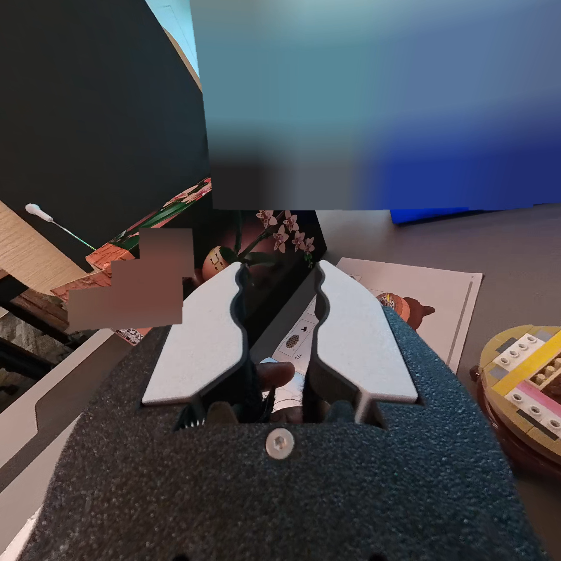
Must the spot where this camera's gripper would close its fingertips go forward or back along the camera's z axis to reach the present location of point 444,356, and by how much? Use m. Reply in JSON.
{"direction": "forward", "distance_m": 0.078}

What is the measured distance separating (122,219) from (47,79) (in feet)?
0.502

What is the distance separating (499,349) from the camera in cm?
15.6

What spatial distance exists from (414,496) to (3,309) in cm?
490.0

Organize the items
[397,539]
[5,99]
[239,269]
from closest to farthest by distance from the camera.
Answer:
[397,539] < [239,269] < [5,99]

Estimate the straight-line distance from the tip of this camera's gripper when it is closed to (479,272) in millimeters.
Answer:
261

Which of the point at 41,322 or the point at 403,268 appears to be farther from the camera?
the point at 41,322

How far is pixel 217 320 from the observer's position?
0.087 meters

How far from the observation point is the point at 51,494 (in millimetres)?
47

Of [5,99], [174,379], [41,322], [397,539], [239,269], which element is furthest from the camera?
[41,322]

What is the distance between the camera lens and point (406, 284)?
0.297m

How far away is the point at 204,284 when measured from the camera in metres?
0.107

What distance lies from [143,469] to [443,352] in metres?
0.257

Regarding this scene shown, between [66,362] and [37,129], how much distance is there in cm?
42.5

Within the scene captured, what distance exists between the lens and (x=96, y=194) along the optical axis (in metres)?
0.274

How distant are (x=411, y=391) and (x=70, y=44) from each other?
17.39 inches

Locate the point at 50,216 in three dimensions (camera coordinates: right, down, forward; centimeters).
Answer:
(-23.6, -6.5, 24.2)

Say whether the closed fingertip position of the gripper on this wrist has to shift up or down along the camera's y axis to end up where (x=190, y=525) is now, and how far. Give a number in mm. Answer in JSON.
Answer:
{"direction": "down", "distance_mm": 50}

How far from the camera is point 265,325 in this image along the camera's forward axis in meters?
0.330

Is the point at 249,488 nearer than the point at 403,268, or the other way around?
the point at 249,488

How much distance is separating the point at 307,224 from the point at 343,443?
0.328 m

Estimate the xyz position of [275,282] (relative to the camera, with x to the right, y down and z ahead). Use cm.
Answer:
(-0.6, 0.3, 32.8)

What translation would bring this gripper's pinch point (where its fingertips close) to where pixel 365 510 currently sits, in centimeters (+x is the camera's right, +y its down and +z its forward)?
(1.5, 4.9, -10.3)

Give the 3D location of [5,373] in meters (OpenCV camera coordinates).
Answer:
(-2.260, 0.768, 1.935)

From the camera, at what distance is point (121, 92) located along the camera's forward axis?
0.289 meters

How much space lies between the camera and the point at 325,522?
0.130ft

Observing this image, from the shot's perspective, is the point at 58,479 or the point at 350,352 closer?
the point at 58,479
